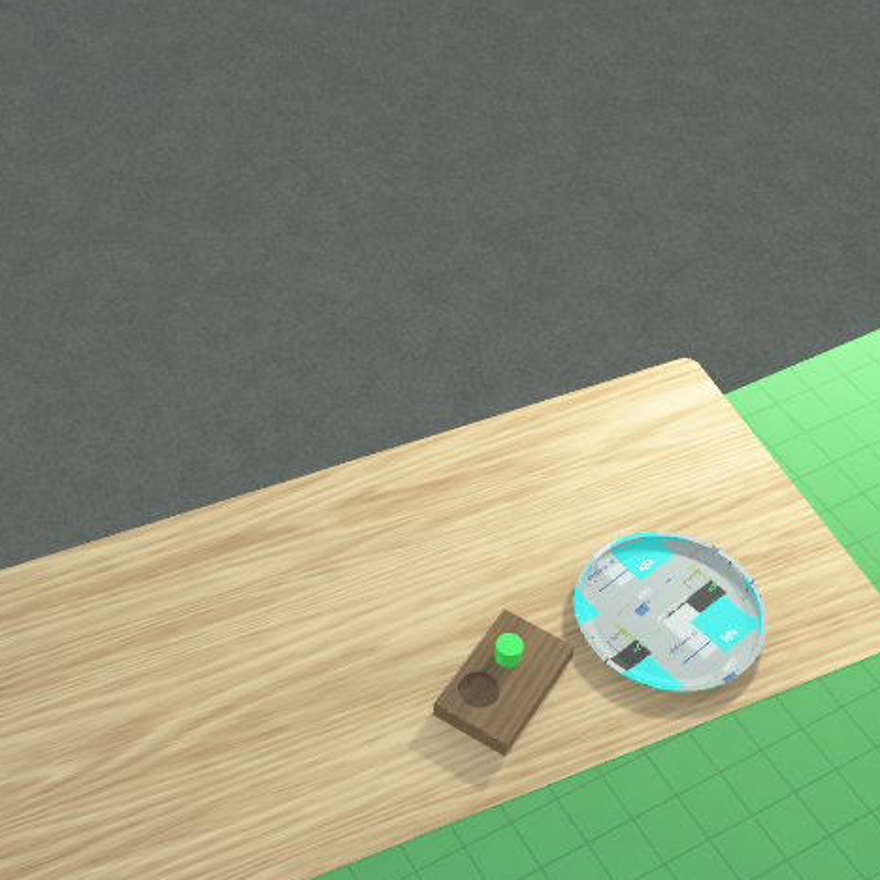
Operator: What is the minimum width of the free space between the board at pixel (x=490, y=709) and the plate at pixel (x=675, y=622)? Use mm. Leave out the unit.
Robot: 12
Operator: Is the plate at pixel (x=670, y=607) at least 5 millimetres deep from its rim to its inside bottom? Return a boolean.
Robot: true
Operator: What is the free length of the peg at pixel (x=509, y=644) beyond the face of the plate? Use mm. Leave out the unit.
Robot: 15
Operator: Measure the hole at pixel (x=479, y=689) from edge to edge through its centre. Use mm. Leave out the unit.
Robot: 28
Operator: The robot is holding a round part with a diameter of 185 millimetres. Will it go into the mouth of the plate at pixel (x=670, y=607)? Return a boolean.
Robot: false
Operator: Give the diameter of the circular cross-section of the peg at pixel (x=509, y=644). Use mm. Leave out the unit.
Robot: 18
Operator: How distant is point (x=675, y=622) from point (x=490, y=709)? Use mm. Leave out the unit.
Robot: 160
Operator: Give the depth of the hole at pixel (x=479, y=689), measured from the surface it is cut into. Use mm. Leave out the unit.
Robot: 6
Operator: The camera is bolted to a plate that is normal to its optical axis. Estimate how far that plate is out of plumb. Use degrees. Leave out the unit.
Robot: 48
